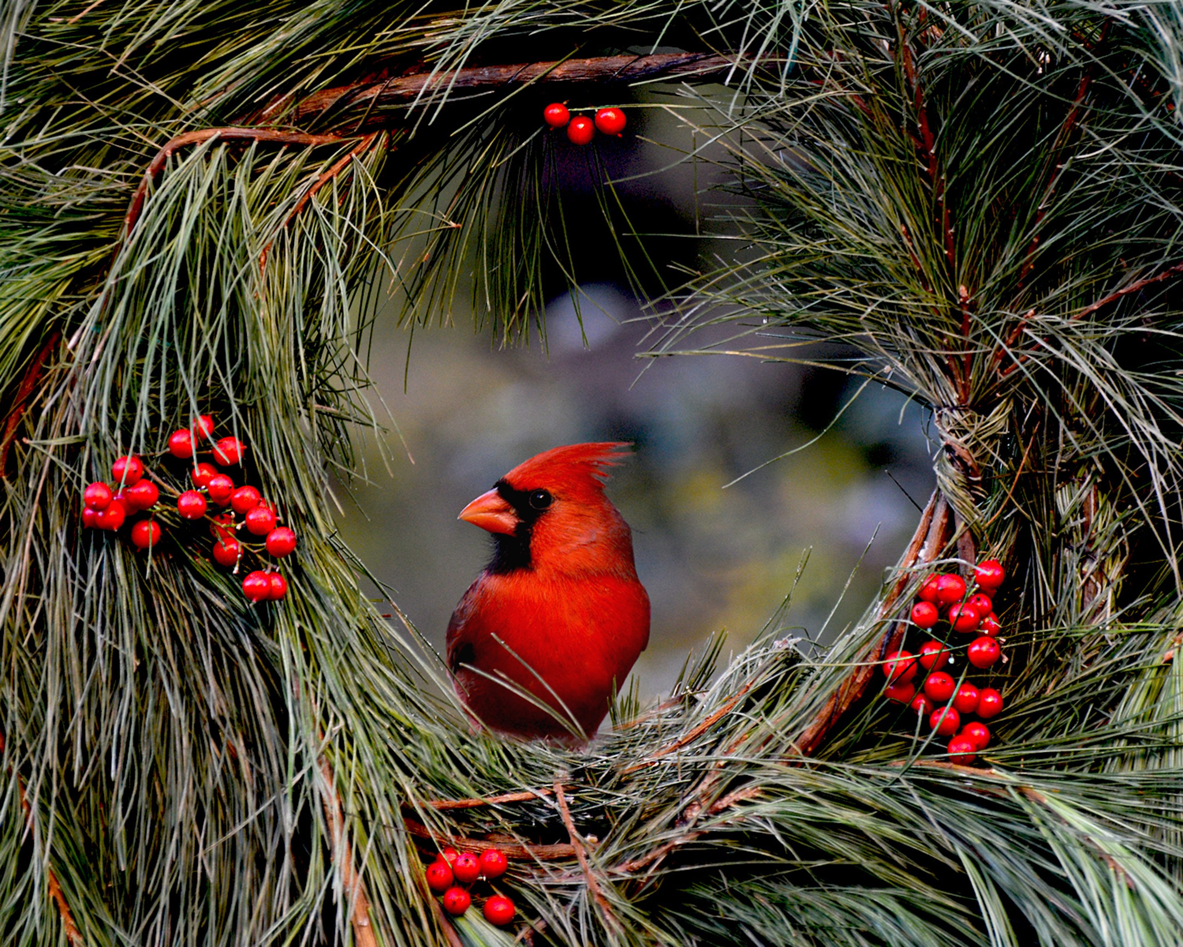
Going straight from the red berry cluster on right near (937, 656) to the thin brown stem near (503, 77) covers 0.30 m.
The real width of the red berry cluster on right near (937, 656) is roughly 0.04 m.
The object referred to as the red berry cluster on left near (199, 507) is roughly 0.08 m long.
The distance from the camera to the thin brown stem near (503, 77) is 0.58 m.
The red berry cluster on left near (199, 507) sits 0.52 m from the camera.
